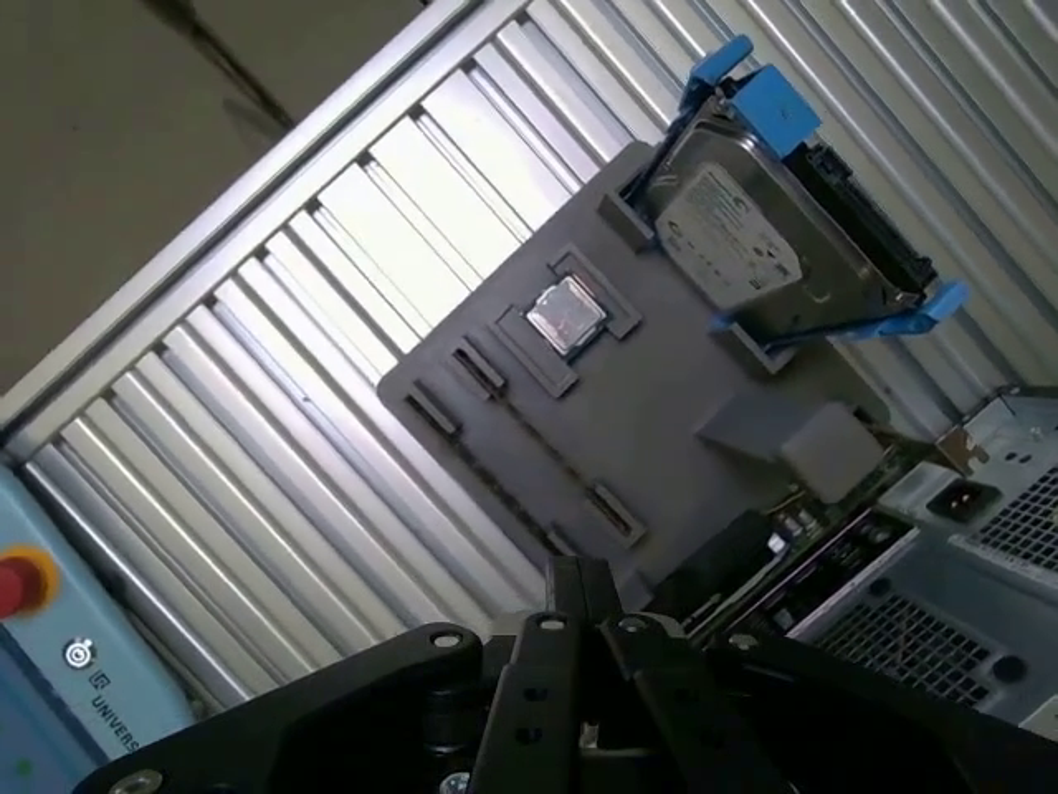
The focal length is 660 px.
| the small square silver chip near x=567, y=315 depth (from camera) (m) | 0.350 |
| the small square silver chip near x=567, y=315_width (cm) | 3.4 |
